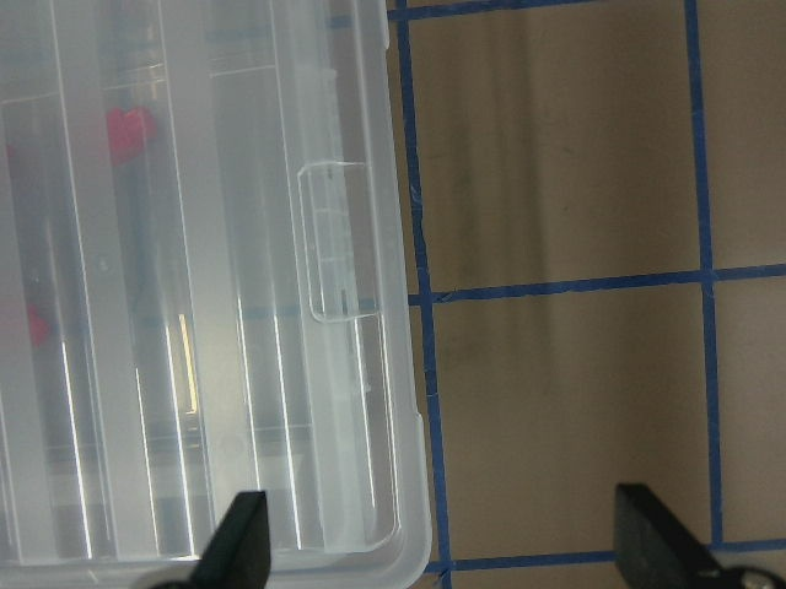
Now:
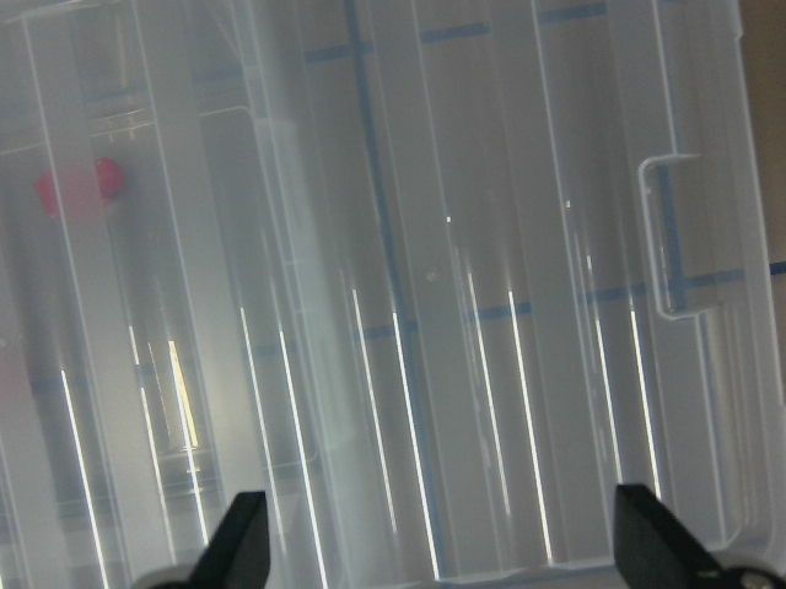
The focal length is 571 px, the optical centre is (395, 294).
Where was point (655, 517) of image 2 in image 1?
on the gripper
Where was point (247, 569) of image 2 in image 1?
on the gripper
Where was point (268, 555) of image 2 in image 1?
on the gripper
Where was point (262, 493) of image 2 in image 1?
on the gripper
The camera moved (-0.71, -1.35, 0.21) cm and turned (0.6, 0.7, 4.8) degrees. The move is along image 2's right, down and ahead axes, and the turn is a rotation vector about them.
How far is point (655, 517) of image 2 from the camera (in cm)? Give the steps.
In image 1: it moves with the camera, so can't triangulate
Depth ≈ 13.0 cm
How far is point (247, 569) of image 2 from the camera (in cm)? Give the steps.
In image 1: it moves with the camera, so can't triangulate
Depth ≈ 12.7 cm
